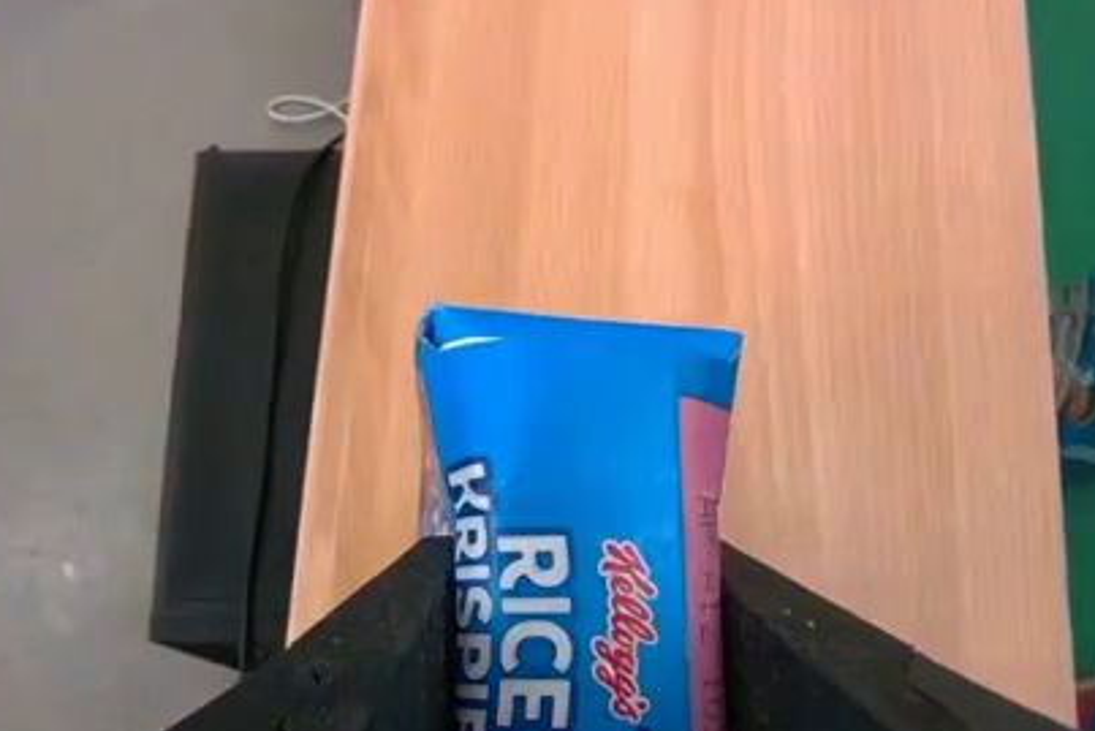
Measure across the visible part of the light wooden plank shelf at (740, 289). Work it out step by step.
Real size ≈ 20.6 cm
Edge pixels: (335, 243), (1045, 324)
Size in the image = √((1045 − 335)² + (324 − 243)²) = 715 px
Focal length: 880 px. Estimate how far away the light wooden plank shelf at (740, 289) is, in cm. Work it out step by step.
Distance = focal length × real size ÷ size in the image = 880 × 20.6 ÷ 715 = 25.4 cm
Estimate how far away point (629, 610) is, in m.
0.089
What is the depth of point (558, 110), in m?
0.267
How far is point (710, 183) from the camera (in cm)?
26.0
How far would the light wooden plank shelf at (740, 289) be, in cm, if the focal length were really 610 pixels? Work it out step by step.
Distance = focal length × real size ÷ size in the image = 610 × 20.6 ÷ 715 = 17.6 cm
